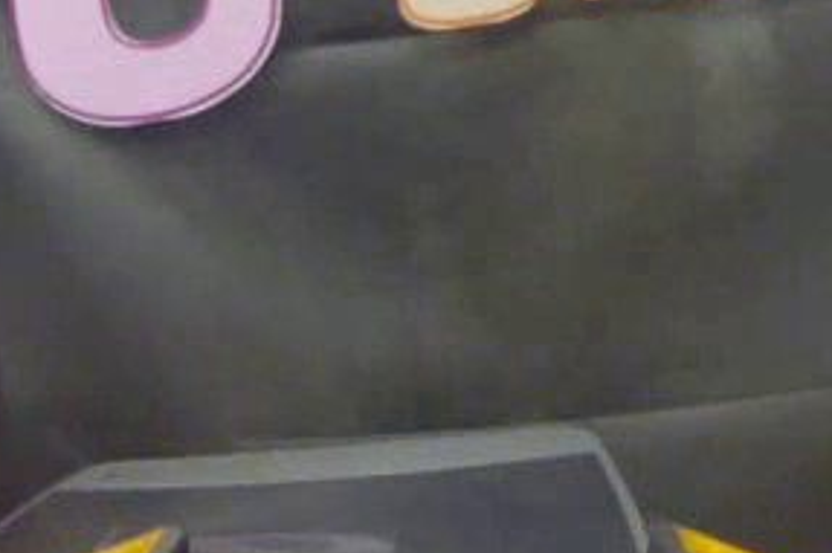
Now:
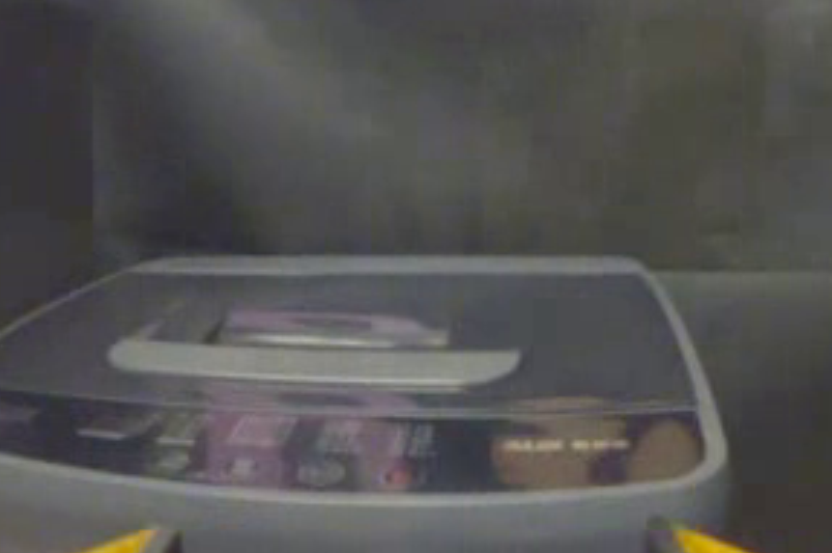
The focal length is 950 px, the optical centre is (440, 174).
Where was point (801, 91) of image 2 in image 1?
[748, 212]
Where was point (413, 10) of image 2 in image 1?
[327, 171]
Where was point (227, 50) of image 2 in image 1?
[137, 228]
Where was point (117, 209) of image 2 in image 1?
[43, 399]
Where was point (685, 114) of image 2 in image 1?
[627, 251]
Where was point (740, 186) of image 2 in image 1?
[695, 320]
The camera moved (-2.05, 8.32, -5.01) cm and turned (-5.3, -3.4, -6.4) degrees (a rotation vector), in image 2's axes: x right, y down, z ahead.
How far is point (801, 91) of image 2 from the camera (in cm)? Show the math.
Match in image 1: (748, 212)
Lens distortion: too large to triangulate
Depth ≈ 81.1 cm
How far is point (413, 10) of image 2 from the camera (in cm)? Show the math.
Match in image 1: (327, 171)
Lens distortion: too large to triangulate
Depth ≈ 84.5 cm
